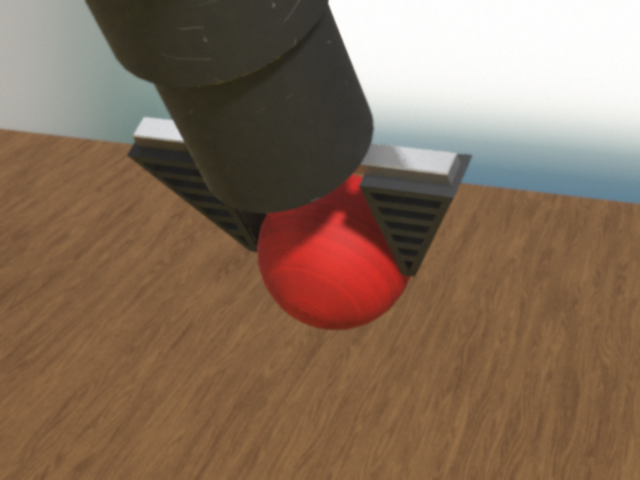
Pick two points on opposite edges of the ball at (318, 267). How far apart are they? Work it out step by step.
Real size ≈ 4.7 cm
Edge pixels: (269, 291), (383, 236)
Size in pixels = √((383 − 269)² + (291 − 236)²) = 127 px
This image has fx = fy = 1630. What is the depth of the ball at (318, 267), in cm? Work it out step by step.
Depth = focal length × real size / size in pixels = 1630 × 4.7 / 127 = 60.3 cm
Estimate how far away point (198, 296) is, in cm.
358.8
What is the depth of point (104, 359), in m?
3.214
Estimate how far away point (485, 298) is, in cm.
368.9
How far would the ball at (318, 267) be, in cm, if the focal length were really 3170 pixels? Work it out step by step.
Depth = focal length × real size / size in pixels = 3170 × 4.7 / 127 = 117.3 cm
